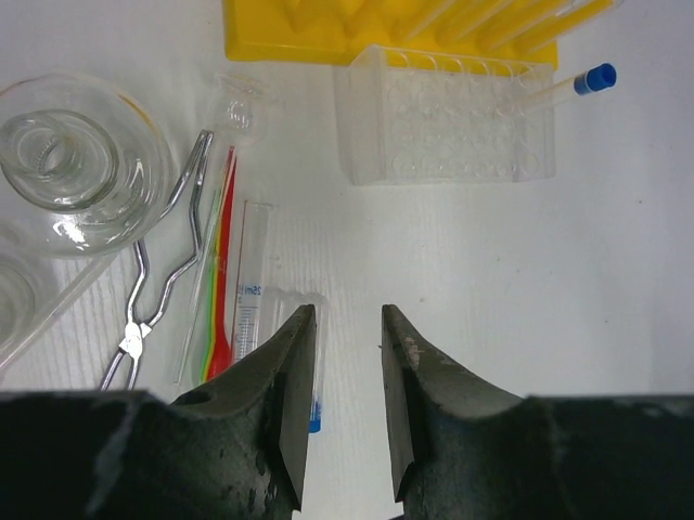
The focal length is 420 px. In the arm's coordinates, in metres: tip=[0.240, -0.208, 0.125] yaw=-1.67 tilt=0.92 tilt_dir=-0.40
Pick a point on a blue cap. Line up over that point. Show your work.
Blue cap: pixel (601, 78)
Going straight down, the gripper lands at: (280, 288)
Gap right in the picture ~ 0.154 m
Gap up in the picture ~ 0.114 m
Picture right, in the arm's axes = (cos(yaw), sin(yaw)) = (cos(-1.67), sin(-1.67)) = (-0.099, -0.995)
Picture up, in the arm's axes = (-sin(yaw), cos(yaw)) = (0.995, -0.099)
Move = gap right * picture right + gap up * picture up = 0.154 * (-0.099, -0.995) + 0.114 * (0.995, -0.099) = (0.098, -0.165) m
Target = tip + move = (0.240, -0.208) + (0.098, -0.165) = (0.338, -0.373) m
Length of the move = sqrt(0.098**2 + (-0.165)**2) = 0.192 m
Lined up already (within 0.02 m)? 0.192 >= 0.02, so no
